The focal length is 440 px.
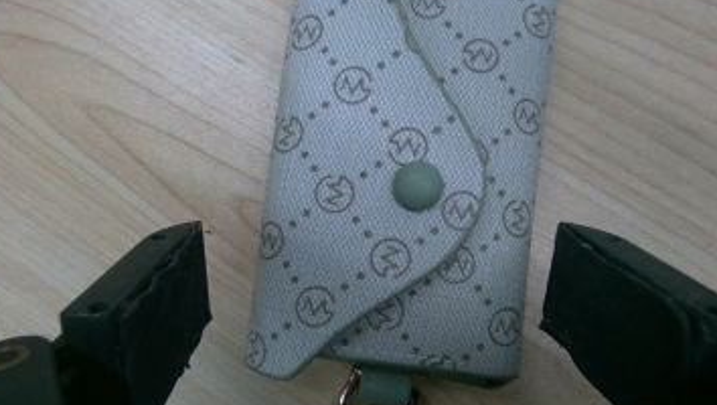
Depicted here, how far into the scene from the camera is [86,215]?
0.386 ft

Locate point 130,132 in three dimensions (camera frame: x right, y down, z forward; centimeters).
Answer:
(-6.4, -2.0, 12.0)

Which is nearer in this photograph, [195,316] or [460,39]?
[195,316]

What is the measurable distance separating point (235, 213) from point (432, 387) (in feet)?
0.23

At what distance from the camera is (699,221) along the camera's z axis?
12.4 centimetres

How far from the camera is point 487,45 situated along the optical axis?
10.7 cm

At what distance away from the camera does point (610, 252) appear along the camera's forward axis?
76 millimetres

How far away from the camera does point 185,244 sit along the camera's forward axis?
0.258ft

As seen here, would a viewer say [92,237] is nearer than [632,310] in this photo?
No

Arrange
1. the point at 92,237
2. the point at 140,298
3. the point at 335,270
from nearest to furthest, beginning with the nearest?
the point at 140,298, the point at 335,270, the point at 92,237

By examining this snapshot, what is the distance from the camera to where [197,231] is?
3.29 inches

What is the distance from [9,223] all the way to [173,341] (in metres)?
0.08

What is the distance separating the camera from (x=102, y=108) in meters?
0.12

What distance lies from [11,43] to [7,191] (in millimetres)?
43

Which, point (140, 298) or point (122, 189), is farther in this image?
point (122, 189)

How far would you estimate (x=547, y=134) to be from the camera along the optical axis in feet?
0.41

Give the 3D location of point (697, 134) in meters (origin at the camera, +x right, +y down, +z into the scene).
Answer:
(0.094, -0.019, 0.126)

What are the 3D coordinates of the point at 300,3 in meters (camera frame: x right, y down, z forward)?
(-0.014, -0.047, 0.103)

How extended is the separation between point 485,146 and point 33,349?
0.09 metres

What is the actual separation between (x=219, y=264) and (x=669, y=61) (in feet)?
0.45

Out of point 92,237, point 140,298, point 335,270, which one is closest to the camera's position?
point 140,298

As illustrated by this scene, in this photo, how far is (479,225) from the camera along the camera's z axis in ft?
0.33

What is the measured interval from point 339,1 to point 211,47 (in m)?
0.04
